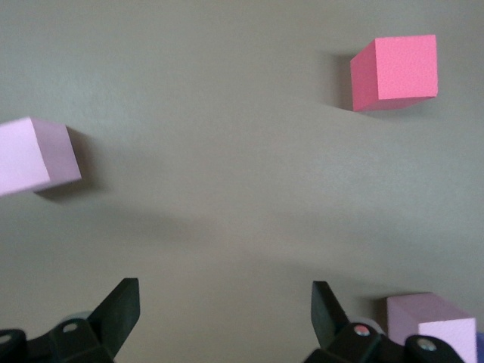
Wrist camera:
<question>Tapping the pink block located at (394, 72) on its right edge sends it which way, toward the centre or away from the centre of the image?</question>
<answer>toward the centre</answer>
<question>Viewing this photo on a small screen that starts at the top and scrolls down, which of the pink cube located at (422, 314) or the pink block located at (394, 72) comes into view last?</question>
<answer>the pink cube</answer>
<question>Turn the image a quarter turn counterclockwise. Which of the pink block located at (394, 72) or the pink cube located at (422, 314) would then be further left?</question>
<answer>the pink block</answer>
